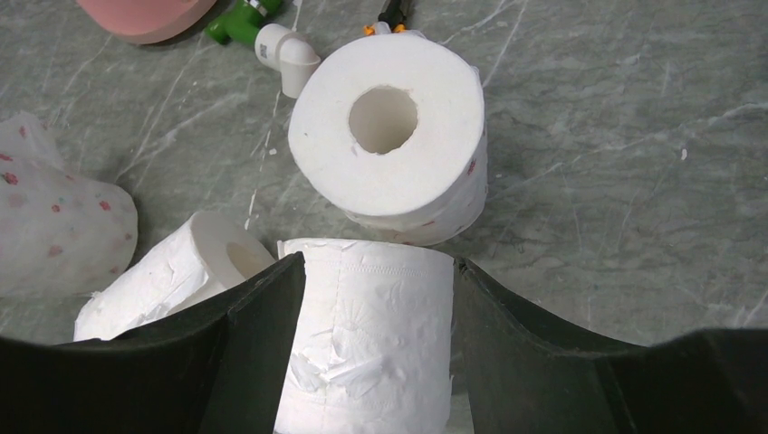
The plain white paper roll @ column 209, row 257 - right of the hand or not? no
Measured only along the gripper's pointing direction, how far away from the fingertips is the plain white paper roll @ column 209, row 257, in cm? It's 5.6 cm.
